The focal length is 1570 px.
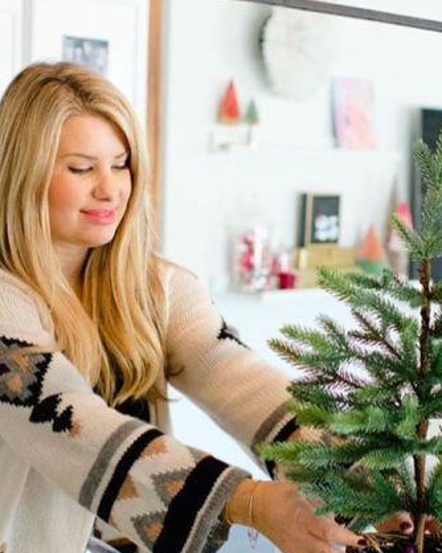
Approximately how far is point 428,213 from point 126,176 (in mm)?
701

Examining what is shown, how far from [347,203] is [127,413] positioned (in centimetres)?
530

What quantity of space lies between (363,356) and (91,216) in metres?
0.66

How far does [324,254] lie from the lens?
24.1ft

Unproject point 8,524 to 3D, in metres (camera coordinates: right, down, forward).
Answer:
(-0.28, 0.33, 2.06)

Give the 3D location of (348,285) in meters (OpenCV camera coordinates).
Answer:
(0.13, 0.01, 1.66)

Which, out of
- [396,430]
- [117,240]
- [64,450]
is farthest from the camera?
[117,240]

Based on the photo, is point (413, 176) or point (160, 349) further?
point (413, 176)

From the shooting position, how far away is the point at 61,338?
2174mm

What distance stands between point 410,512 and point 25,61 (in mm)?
3163

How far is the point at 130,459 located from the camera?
75.5 inches

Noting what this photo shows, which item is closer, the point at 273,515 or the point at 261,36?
the point at 273,515

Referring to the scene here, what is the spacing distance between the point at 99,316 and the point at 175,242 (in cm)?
424

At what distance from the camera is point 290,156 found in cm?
716

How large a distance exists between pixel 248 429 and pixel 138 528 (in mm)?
398

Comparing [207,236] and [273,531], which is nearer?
[273,531]

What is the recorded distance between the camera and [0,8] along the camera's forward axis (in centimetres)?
454

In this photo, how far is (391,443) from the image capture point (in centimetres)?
164

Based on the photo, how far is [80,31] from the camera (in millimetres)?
4793

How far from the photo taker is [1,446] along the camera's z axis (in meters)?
2.10

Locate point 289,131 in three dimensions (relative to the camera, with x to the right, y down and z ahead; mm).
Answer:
(308, -651, 7173)

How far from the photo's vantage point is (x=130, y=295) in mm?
2292

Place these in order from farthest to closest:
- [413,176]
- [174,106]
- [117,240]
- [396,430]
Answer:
[413,176], [174,106], [117,240], [396,430]
